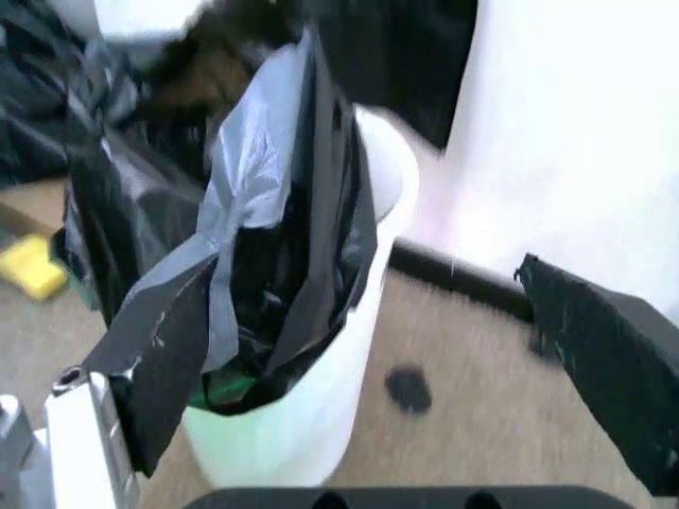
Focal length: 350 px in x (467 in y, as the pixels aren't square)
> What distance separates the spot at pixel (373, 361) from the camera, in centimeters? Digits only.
51.0
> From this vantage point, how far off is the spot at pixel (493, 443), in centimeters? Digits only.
43.7
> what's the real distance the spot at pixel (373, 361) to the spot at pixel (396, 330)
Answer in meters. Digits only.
0.064
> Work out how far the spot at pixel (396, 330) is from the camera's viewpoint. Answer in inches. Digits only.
21.7
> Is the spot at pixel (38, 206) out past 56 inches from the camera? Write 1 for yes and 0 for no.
0
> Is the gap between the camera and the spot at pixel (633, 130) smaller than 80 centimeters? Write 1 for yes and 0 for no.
1
